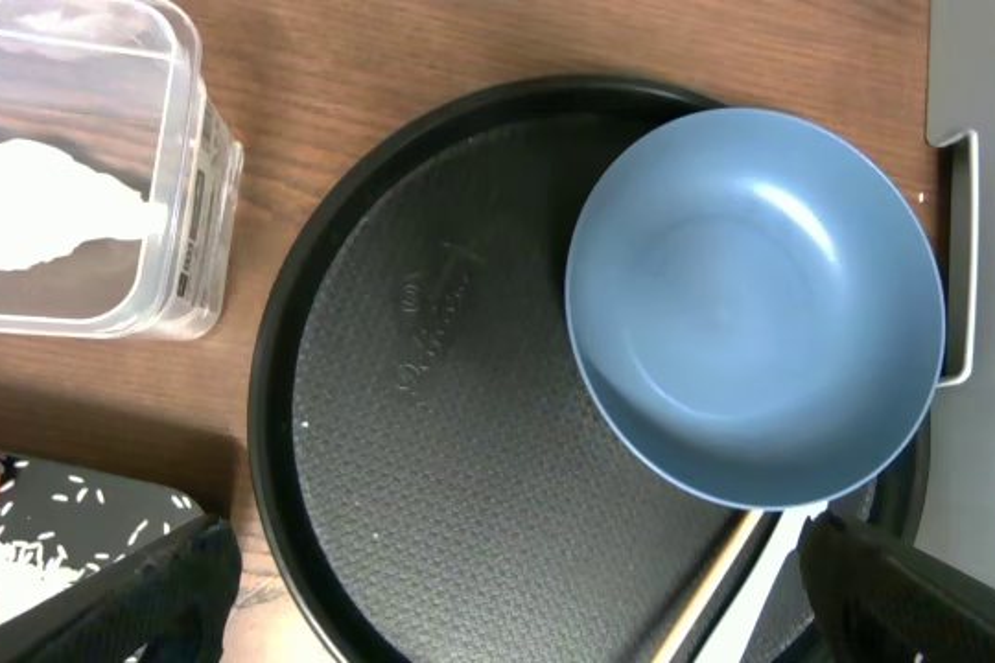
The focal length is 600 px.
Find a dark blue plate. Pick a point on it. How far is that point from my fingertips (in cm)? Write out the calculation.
Where the fingertips would meet: at (515, 543), depth ~ 9.5 cm
Dark blue plate: at (758, 304), depth ~ 34.3 cm
Ahead = object depth - fingertip depth = 34.3 - 9.5 = 24.8 cm
Right of the fingertips ~ 13.7 cm
Down from the fingertips ~ -4.9 cm
Straight-line distance = sqrt(ahead**2 + right**2 + down**2) = sqrt(24.8**2 + 13.7**2 + (-4.9)**2) = 28.8 cm
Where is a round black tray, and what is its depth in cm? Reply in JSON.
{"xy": [446, 406], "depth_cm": 31.5}
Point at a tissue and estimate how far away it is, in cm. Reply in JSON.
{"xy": [39, 185], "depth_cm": 27.6}
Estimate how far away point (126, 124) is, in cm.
31.4
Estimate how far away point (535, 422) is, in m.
0.320
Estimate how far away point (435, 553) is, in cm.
30.4
